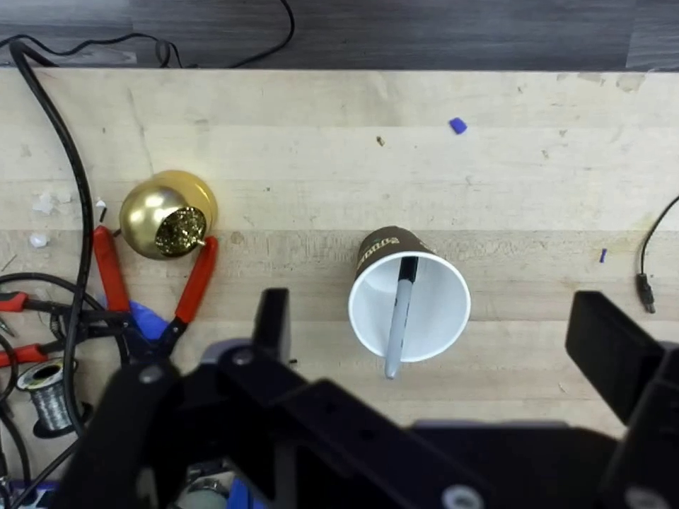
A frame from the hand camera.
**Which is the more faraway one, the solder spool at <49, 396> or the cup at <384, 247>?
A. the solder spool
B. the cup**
A.

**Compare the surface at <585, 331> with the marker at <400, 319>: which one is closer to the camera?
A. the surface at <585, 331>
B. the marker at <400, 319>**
A.

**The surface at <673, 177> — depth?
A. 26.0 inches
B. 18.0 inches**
B.

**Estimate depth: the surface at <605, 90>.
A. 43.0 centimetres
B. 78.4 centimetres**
A.

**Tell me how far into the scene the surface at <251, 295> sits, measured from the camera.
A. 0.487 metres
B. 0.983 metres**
A.

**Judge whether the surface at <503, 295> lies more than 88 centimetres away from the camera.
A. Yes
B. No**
B.

